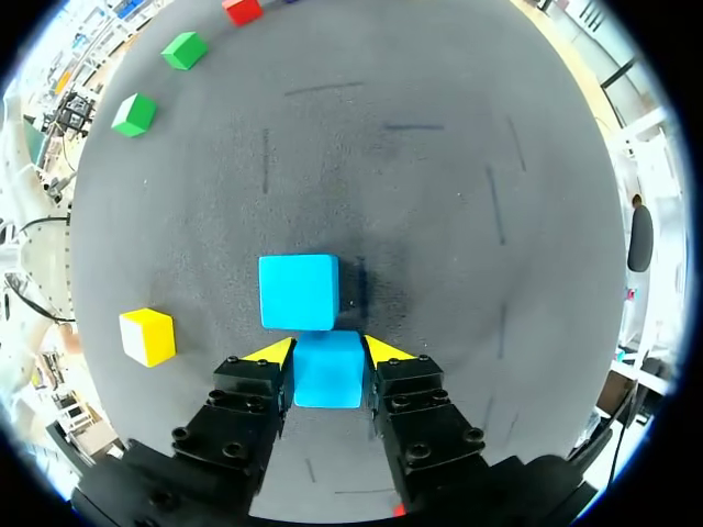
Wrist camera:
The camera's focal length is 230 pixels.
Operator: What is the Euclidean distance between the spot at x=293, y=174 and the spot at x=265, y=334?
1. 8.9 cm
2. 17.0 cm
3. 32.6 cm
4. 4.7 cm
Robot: 1
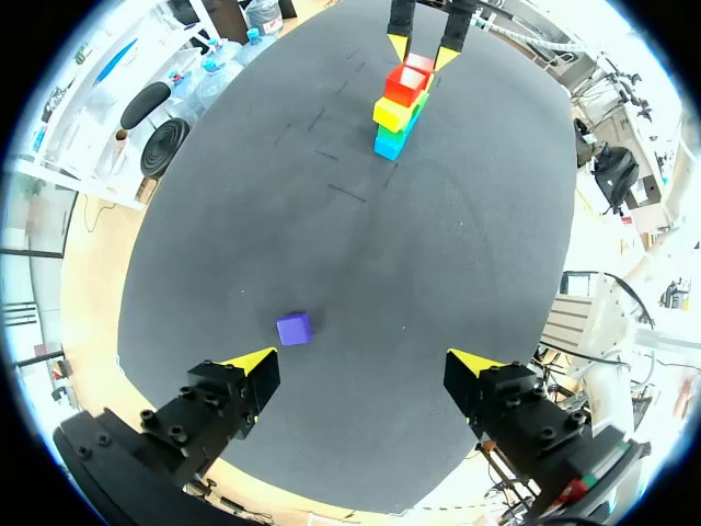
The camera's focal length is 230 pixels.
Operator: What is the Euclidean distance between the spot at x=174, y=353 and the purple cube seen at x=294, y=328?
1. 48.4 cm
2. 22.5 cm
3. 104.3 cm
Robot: 2
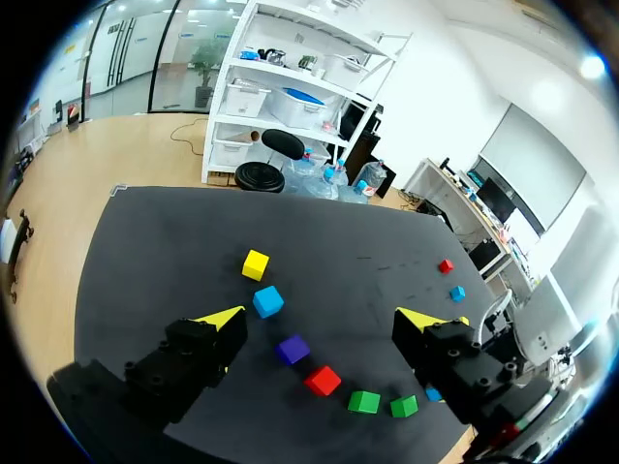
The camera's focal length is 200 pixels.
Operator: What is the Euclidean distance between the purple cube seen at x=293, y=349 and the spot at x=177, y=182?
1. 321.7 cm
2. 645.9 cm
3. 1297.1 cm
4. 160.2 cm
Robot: 4
